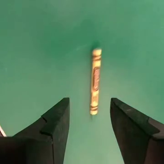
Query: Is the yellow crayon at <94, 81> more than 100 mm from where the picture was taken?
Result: Yes
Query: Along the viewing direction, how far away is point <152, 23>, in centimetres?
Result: 15.2 cm
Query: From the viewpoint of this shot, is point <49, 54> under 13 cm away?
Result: No
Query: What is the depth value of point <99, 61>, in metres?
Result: 0.161 m
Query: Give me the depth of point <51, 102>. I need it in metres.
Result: 0.184 m
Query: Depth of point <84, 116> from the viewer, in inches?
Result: 7.5 in
